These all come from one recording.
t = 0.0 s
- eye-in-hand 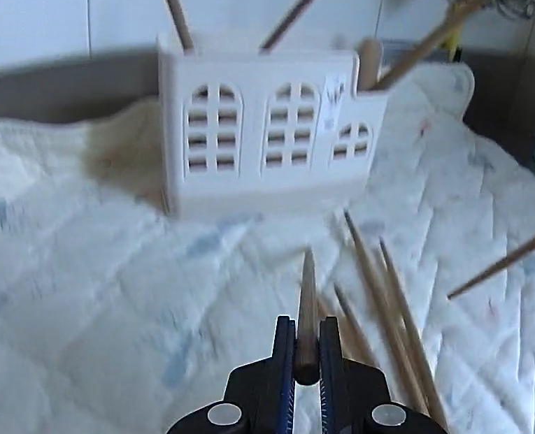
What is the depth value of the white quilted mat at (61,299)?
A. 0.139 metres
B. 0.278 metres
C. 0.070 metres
B. 0.278 metres
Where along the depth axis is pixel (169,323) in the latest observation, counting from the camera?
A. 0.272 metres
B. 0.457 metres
A. 0.272 metres
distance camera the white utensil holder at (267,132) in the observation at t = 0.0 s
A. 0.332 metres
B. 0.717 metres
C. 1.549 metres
A. 0.332 metres
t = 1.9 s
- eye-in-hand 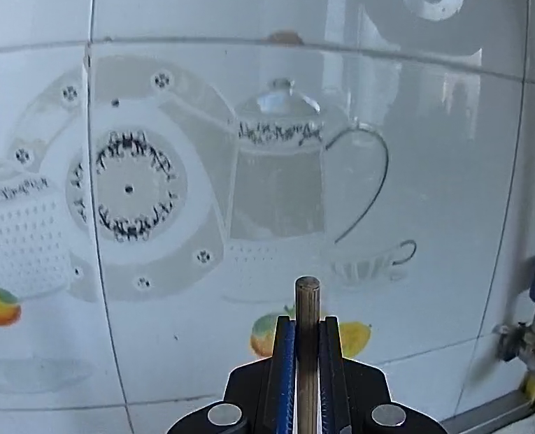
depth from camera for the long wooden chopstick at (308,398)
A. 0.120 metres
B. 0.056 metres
A. 0.120 metres
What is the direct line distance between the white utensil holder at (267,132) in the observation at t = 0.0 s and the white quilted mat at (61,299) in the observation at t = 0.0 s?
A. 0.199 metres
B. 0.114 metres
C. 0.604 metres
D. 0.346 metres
A. 0.199 metres
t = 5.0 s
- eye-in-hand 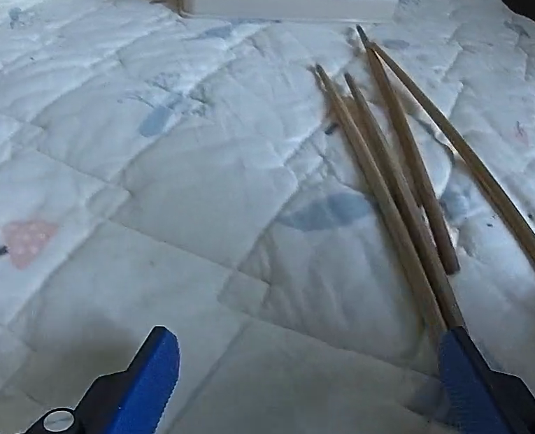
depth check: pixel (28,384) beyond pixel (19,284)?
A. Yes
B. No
B. No
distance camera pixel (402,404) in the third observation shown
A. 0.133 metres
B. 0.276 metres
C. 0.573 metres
A. 0.133 metres
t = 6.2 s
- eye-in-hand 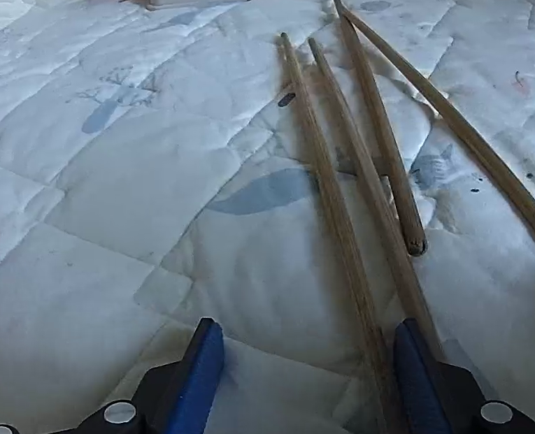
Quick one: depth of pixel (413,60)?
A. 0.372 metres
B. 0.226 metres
B. 0.226 metres
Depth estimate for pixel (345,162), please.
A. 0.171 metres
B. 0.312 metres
A. 0.171 metres
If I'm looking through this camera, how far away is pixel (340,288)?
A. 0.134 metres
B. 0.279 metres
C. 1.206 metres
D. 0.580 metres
A. 0.134 metres
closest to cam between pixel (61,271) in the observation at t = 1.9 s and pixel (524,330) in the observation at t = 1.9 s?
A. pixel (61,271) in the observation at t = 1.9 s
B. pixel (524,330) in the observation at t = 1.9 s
A. pixel (61,271) in the observation at t = 1.9 s
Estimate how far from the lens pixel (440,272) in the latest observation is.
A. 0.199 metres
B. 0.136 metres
B. 0.136 metres
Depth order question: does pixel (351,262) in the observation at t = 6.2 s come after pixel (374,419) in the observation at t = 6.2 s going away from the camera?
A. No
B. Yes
B. Yes
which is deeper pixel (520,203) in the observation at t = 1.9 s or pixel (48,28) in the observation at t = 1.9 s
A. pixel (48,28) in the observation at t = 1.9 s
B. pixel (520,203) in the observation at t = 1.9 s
B. pixel (520,203) in the observation at t = 1.9 s
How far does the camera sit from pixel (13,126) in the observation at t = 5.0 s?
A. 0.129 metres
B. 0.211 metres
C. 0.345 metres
B. 0.211 metres
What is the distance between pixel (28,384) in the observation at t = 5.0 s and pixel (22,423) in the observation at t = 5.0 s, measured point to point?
0.014 metres.
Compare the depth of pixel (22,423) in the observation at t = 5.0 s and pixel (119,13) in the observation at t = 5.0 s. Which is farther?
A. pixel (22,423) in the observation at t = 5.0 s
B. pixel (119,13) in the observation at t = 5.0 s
B. pixel (119,13) in the observation at t = 5.0 s
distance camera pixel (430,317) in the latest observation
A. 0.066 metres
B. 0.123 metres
B. 0.123 metres
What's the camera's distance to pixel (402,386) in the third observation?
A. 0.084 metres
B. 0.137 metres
B. 0.137 metres
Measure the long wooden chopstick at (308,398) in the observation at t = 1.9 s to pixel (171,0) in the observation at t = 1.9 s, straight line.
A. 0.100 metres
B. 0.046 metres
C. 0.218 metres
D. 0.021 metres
C. 0.218 metres
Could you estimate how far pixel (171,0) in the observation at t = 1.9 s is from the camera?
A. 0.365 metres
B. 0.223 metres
B. 0.223 metres
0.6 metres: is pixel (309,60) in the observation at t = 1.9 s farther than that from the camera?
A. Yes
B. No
B. No
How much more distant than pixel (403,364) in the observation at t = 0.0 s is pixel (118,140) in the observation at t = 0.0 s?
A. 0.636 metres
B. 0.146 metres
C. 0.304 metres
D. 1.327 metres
B. 0.146 metres
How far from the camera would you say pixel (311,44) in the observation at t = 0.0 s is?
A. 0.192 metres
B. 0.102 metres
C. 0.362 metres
C. 0.362 metres
